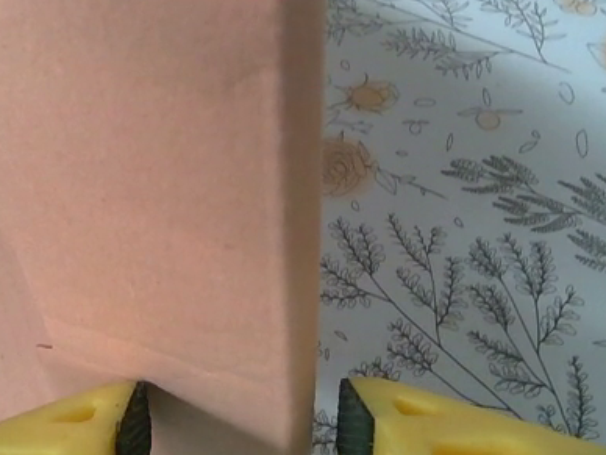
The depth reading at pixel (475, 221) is 23 cm.
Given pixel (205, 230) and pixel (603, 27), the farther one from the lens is pixel (603, 27).
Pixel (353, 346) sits 21 cm from the camera.
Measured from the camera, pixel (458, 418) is 8 cm away.
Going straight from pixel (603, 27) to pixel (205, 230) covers 26 cm.
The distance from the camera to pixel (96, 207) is 7 cm.
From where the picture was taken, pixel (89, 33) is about 6 cm away.
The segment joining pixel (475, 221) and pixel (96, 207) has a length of 18 cm.
